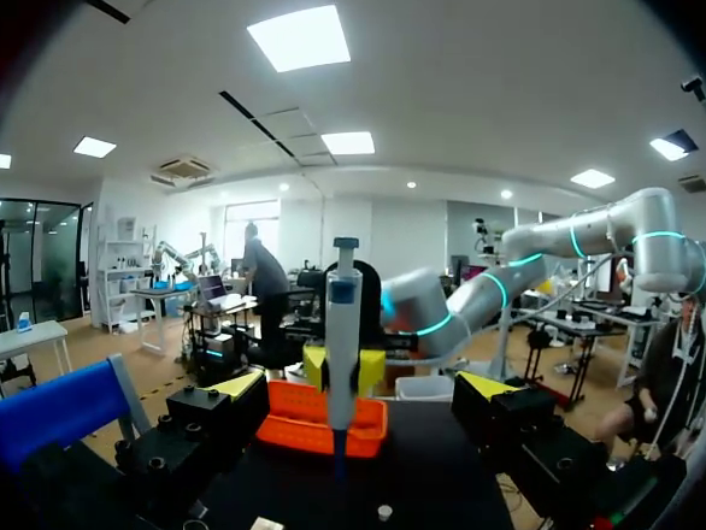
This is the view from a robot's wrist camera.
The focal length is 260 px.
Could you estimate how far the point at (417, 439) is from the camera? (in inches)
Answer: 18.3 in.
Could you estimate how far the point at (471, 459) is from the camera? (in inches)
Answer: 14.5 in.
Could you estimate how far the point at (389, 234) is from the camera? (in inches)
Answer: 204.6 in.
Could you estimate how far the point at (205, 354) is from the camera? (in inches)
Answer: 73.0 in.
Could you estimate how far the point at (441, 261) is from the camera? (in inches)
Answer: 201.7 in.
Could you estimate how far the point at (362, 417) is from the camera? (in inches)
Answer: 21.0 in.
